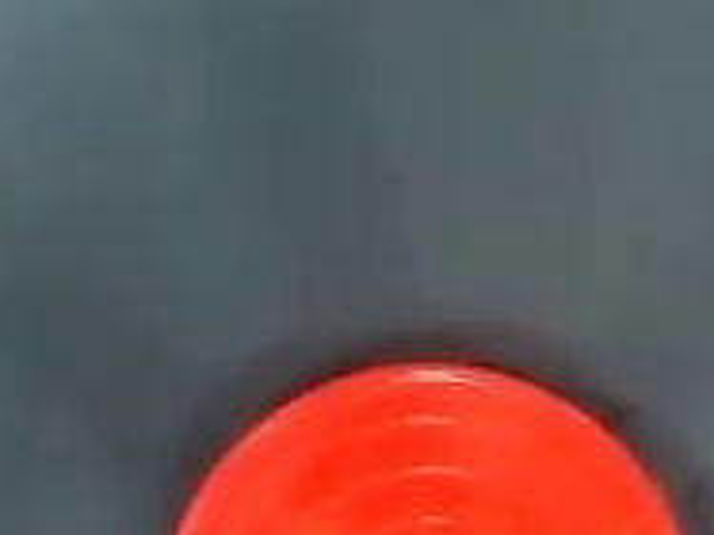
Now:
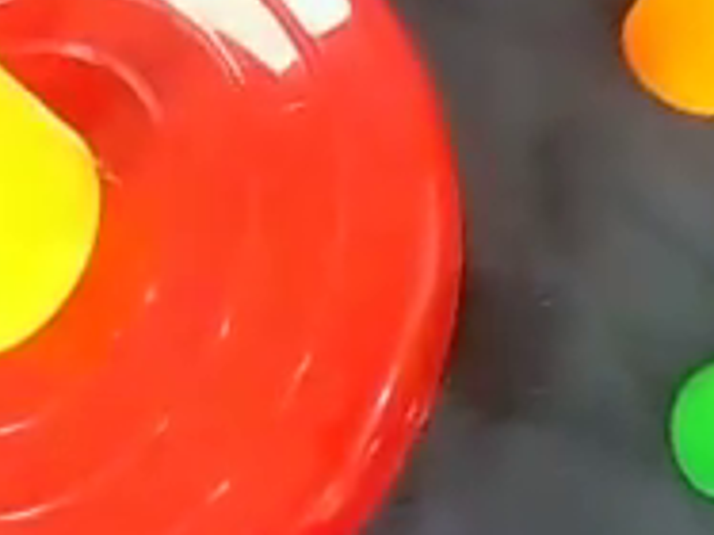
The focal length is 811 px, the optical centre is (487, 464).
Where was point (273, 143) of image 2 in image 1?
out of view
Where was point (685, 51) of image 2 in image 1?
out of view
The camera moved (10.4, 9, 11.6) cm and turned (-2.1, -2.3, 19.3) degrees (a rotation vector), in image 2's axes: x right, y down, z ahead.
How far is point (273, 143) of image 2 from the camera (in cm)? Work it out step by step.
Match in image 1: out of view, so can't triangulate
Depth ~ 12.5 cm
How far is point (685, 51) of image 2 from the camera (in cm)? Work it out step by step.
Match in image 1: out of view, so can't triangulate
Depth ~ 13.8 cm
